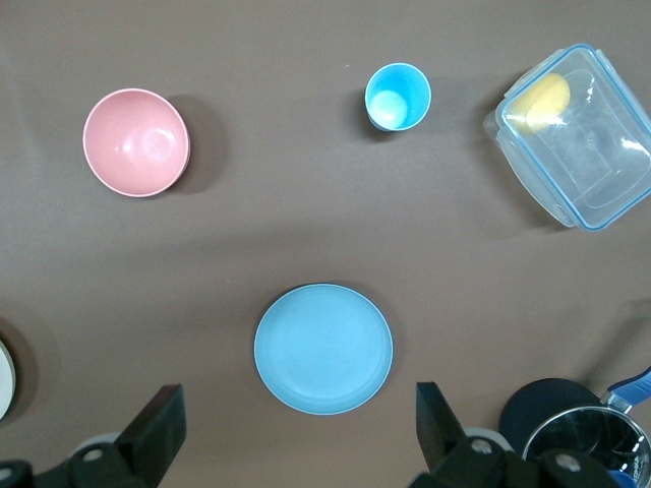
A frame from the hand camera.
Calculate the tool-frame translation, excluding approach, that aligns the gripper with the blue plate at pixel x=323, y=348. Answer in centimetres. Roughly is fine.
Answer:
1 cm to the right and 14 cm down
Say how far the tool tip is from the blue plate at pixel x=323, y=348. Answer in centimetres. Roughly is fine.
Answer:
about 43 cm
